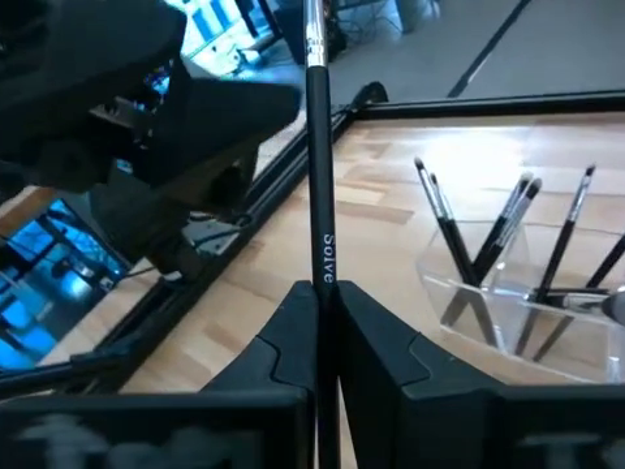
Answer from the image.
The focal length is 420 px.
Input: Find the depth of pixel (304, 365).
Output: 0.064 m
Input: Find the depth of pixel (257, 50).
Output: 4.195 m
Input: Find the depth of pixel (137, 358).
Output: 0.483 m
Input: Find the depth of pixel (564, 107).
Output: 0.498 m
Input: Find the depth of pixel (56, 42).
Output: 0.103 m
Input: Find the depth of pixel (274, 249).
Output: 0.544 m
